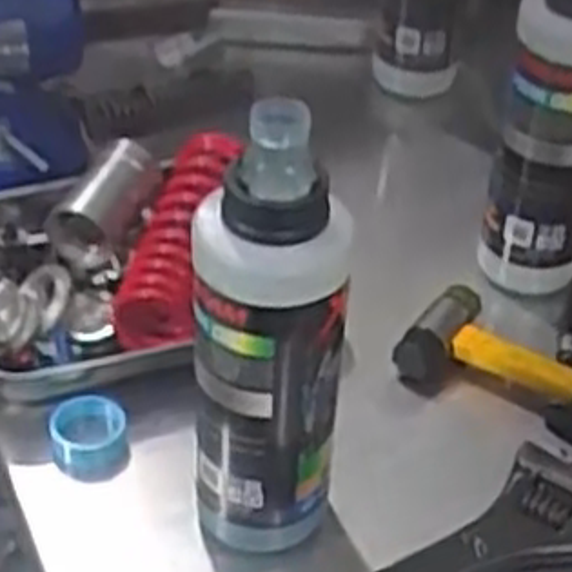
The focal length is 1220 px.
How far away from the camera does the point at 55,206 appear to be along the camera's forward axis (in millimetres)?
914

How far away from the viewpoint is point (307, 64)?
126.6 centimetres

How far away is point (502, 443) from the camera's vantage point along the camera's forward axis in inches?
33.98

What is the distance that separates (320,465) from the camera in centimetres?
71.5

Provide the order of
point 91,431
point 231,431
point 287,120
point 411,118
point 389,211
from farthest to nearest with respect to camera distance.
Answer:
point 389,211 > point 411,118 > point 91,431 > point 231,431 > point 287,120

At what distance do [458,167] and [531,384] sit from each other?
1.645 ft

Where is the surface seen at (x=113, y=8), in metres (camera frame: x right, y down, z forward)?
(-0.142, -0.230, 1.041)

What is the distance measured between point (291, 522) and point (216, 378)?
136 millimetres

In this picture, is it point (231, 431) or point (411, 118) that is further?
point (411, 118)

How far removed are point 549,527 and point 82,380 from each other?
32.7 cm

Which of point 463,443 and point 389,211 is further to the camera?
point 389,211

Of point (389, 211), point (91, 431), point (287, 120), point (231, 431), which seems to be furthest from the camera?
point (389, 211)

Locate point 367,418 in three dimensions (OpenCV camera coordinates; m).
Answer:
(0.059, 0.095, 0.871)

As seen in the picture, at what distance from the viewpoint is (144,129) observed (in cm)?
114.5

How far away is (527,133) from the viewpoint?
87.4 cm

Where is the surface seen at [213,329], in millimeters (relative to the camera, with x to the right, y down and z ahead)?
(-37, 23, 633)

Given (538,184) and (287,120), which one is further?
(538,184)

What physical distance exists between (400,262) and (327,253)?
87.3 cm

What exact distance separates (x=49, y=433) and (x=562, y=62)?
427 mm

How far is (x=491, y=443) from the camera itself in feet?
2.832

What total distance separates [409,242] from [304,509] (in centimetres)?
74.2

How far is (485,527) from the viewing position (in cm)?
76.0

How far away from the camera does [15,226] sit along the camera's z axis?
0.941 meters
